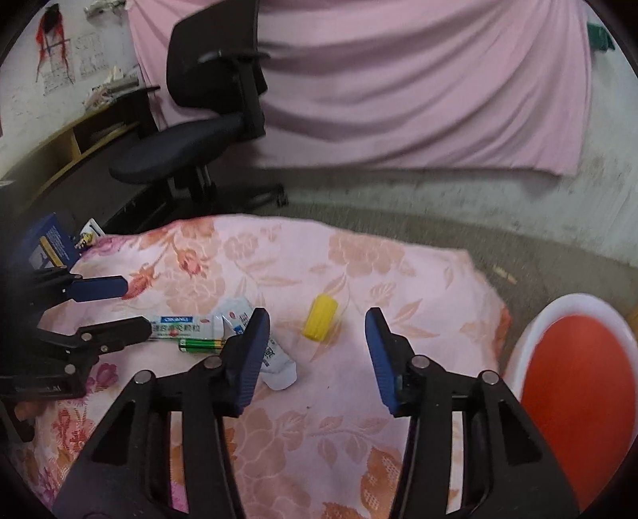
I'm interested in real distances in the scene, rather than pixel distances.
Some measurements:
> The spot at pixel (314, 89) is how far from the spot at pixel (440, 204)? No need to be exact.
68 centimeters.
> Quick one: depth of the spot at pixel (353, 343)? No need to be exact.
15 centimeters.
> What distance is the black office chair at pixel (209, 123) from the camera at? No need to be exact.
59 centimeters.
> Where in the image do you see a battery, and how far from the camera (in centimeters)?
(199, 344), 15 centimeters
